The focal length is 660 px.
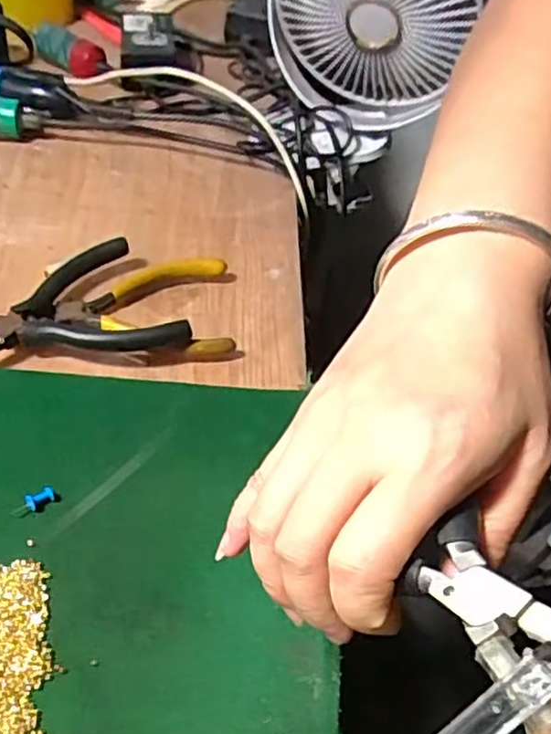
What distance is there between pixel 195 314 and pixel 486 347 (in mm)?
246

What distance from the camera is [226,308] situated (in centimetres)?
43.3

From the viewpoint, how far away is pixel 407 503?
7.25 inches

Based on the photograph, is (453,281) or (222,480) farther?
(222,480)

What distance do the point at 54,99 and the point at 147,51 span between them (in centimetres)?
11.0

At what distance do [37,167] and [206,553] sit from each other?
0.356 m

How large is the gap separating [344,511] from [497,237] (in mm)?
94

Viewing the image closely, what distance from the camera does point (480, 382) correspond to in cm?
19.9

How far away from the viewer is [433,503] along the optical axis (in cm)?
18.5

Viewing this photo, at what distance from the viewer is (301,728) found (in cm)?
24.7

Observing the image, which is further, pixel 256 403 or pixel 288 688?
pixel 256 403

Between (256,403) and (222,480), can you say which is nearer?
(222,480)

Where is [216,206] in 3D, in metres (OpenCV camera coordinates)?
(-0.047, -0.105, 0.514)

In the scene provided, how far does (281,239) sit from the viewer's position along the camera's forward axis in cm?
49.7

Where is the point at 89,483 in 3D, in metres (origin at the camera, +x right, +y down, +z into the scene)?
(-0.094, 0.059, 0.320)

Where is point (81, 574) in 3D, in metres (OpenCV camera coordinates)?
(-0.088, 0.095, 0.282)

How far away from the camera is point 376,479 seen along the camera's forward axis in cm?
19.1

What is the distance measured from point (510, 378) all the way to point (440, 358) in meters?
0.020

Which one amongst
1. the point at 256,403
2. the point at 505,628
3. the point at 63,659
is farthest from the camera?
the point at 256,403

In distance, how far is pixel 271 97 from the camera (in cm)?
60.0

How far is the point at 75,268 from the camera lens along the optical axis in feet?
1.361

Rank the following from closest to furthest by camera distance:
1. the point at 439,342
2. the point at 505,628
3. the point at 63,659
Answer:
the point at 505,628 < the point at 439,342 < the point at 63,659

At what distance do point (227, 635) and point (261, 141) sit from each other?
0.397 meters
